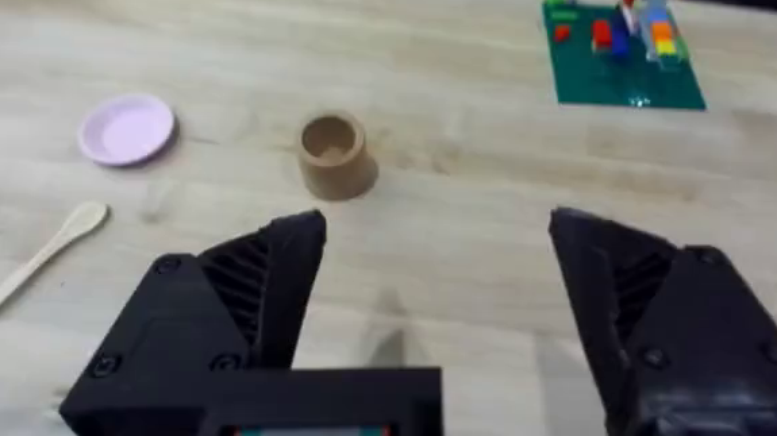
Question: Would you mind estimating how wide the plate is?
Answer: 8.2 cm

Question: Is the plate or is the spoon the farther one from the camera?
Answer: the plate

